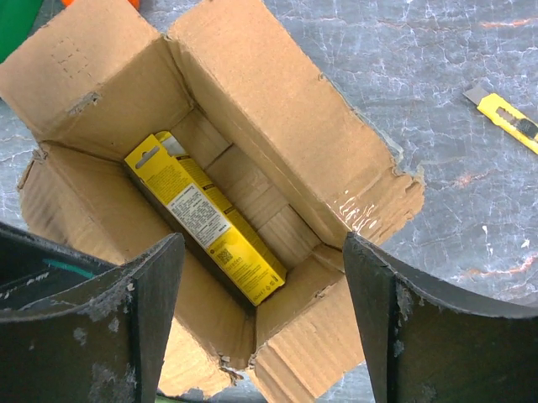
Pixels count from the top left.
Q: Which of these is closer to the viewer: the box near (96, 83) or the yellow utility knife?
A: the box
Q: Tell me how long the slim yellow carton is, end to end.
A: approx. 184 mm
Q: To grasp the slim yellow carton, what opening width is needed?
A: approx. 49 mm
